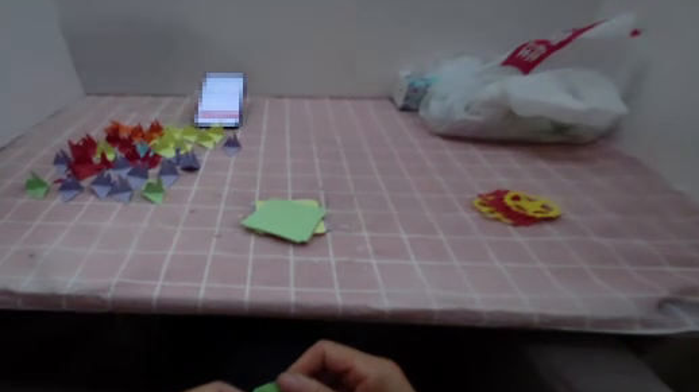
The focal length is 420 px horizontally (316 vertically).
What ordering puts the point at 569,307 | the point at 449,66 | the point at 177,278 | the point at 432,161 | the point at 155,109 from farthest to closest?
the point at 449,66, the point at 155,109, the point at 432,161, the point at 569,307, the point at 177,278

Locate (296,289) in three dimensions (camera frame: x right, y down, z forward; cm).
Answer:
(-5.0, 11.2, 37.6)

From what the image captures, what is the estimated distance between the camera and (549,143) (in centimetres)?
74.1

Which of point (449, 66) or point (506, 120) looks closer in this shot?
point (506, 120)

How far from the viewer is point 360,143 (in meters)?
0.679

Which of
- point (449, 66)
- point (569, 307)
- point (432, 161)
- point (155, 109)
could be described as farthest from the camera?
point (449, 66)

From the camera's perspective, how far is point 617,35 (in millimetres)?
681

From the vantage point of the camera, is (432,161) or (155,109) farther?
(155,109)

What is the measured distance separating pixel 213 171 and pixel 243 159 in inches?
2.28

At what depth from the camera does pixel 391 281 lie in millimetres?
406

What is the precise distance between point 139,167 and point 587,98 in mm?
606

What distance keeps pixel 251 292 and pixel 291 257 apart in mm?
66

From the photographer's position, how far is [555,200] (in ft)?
1.884

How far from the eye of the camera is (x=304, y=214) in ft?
1.549

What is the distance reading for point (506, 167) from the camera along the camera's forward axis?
2.150 ft

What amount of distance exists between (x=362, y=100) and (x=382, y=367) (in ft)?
2.315

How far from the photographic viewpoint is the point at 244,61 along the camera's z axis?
2.721 ft

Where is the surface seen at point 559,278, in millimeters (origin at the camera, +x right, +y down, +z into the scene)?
(186, 102, 448)

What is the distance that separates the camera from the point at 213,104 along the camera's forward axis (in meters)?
0.706

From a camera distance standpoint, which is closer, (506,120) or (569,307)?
(569,307)

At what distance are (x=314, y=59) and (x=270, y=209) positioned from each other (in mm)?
547

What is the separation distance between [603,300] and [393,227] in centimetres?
19.3

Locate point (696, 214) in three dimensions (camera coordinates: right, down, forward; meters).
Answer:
(0.385, 0.029, 0.595)
